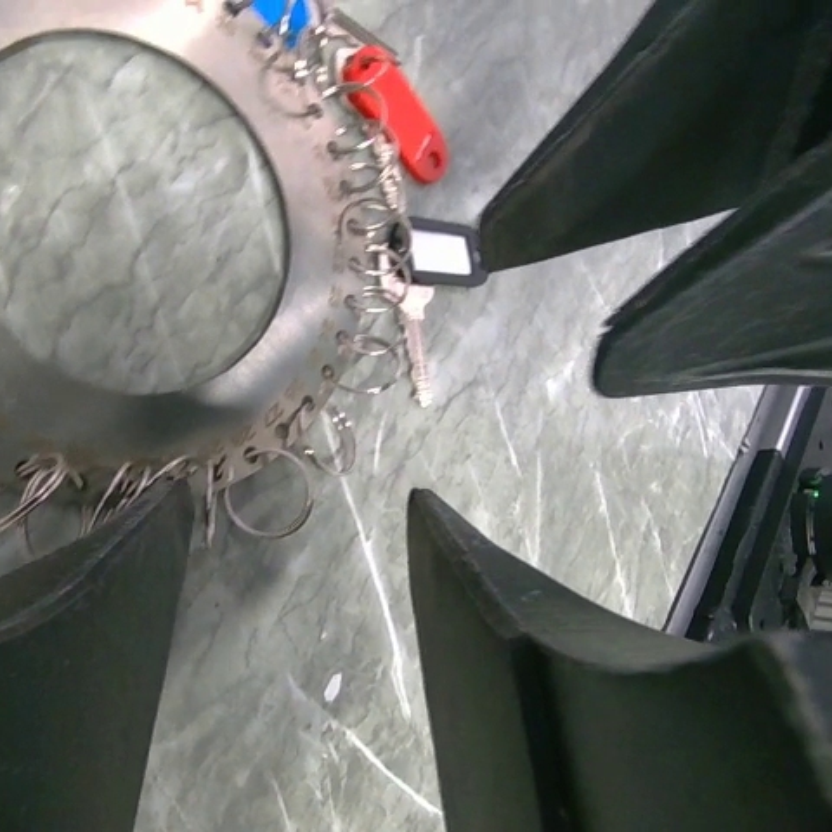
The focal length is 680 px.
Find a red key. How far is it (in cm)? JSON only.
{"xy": [396, 113], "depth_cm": 21.7}
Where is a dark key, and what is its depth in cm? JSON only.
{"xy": [439, 259], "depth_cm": 22.9}
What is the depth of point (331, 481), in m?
0.198
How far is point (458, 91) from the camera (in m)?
0.245
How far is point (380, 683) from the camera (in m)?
0.204
